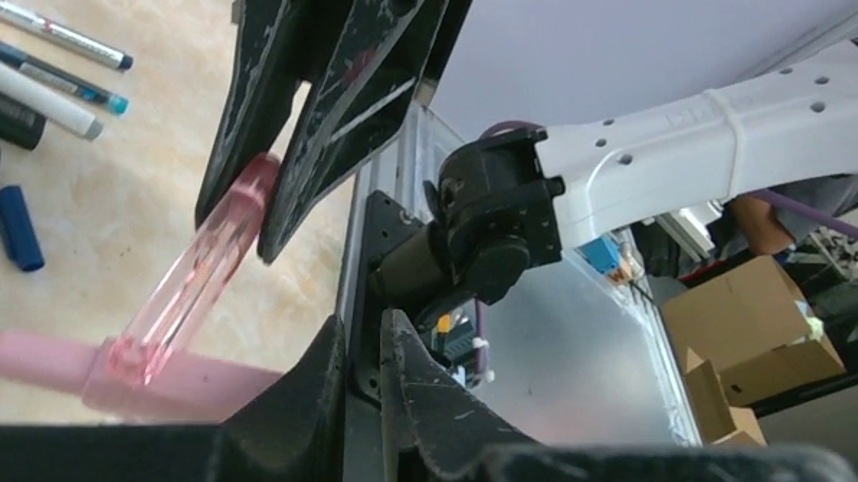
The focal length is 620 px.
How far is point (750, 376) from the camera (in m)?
3.448
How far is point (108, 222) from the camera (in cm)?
33.1
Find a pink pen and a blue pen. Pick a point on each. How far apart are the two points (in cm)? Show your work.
Pink pen: pixel (164, 327), depth ≈ 13.3 cm
Blue pen: pixel (41, 71), depth ≈ 34.3 cm
Offset across the image ≈ 17.9 cm
Depth offset = 34.3 - 13.3 = 21.0 cm
Distance = sqrt(offset across the image^2 + depth offset^2) = sqrt(17.9^2 + 21.0^2) = 27.6 cm
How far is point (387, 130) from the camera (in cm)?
21.3
